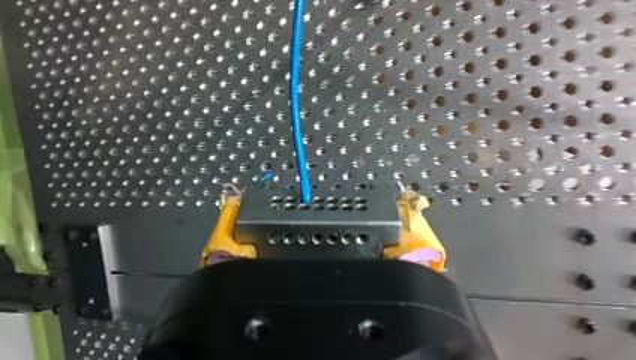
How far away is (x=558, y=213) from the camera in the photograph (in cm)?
31.4

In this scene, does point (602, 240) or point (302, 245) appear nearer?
point (302, 245)

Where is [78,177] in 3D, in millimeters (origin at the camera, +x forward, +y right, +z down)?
(477, -253, -16)

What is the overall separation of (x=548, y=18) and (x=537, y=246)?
6.09 inches

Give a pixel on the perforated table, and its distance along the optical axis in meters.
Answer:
(486, 90), 0.318 meters

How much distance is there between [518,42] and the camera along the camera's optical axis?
1.006 feet

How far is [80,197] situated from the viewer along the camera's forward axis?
482 millimetres

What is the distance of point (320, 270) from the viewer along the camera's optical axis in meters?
0.088

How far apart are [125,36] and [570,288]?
1.391 ft

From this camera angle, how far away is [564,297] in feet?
1.053

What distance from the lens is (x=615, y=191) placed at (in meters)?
0.299

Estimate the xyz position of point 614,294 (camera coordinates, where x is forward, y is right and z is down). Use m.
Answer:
(0.308, 0.200, 0.070)

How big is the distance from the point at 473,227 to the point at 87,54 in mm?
384

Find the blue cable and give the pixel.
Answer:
(297, 98)

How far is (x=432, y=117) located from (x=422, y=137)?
0.053 feet

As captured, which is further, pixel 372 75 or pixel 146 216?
pixel 146 216

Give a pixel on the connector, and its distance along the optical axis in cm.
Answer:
(341, 228), 11.5 cm

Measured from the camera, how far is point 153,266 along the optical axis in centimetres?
46.4

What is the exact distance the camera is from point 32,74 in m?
0.463
